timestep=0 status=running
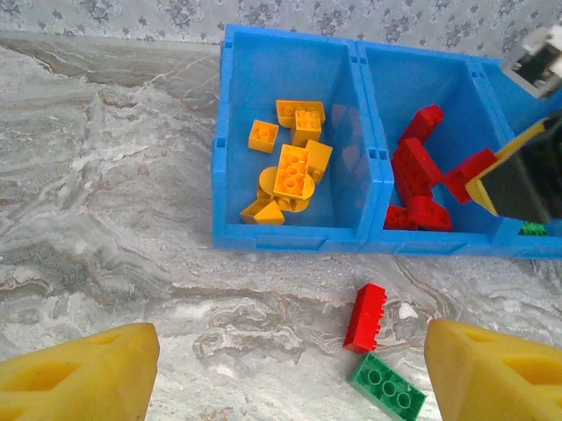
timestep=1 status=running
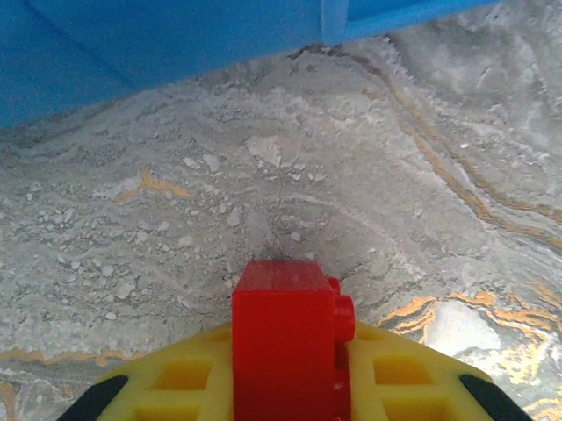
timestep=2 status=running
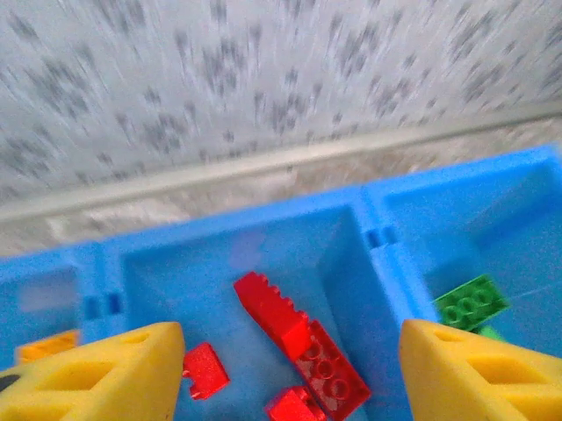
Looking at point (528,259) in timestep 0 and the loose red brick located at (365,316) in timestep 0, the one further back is point (528,259) in timestep 0.
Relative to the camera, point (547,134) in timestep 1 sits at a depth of 10 centimeters.
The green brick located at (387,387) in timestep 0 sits 32 centimeters from the camera.
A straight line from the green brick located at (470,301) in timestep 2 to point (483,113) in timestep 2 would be 27 centimeters long.
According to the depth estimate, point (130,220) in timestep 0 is 38 centimeters from the camera.
